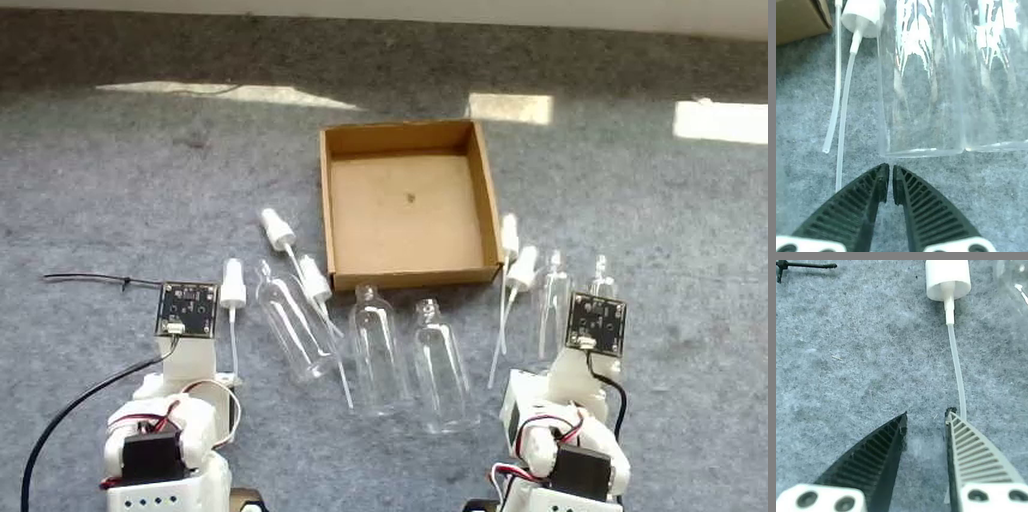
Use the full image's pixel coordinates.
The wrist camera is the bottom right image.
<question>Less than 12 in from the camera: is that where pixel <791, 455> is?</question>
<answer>yep</answer>
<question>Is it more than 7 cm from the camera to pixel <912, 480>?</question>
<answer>yep</answer>
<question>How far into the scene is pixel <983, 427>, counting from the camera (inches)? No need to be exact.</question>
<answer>About 5 in.</answer>
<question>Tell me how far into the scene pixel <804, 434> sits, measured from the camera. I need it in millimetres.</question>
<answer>143 mm, roughly.</answer>
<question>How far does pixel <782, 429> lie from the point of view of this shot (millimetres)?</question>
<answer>It's 146 mm away.</answer>
